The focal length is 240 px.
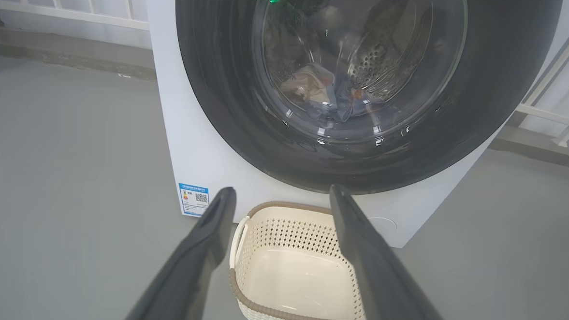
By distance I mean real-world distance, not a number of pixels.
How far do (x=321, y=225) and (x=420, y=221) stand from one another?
8.94 inches

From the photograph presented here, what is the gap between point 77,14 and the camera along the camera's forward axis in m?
0.94

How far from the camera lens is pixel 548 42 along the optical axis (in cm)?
24.9

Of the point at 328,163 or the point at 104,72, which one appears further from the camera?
the point at 104,72

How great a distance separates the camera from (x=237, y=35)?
0.32 m

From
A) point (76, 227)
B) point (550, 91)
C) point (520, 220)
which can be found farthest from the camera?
point (550, 91)

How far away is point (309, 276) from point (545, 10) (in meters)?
0.58

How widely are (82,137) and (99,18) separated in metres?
0.57

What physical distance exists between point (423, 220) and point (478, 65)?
360mm

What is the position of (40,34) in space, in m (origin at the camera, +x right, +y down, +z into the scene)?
(-1.187, -0.612, 1.072)

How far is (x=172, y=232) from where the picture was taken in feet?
1.84

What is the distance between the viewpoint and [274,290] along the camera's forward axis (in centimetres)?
50.8

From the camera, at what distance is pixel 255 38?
0.34 metres

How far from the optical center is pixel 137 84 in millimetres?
1033

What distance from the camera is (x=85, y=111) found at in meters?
0.85

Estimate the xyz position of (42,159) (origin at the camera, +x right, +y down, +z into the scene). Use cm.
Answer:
(-69.3, 0.0, 65.8)

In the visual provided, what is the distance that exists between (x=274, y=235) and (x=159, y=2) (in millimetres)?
487

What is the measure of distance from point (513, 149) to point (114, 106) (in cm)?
182.0

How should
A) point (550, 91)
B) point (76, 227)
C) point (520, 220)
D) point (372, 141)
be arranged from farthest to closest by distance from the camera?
1. point (550, 91)
2. point (520, 220)
3. point (76, 227)
4. point (372, 141)

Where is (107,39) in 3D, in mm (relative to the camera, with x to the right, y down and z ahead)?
(-825, -561, 1057)

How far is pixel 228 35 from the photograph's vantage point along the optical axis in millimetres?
320

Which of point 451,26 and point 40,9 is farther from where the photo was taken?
point 40,9
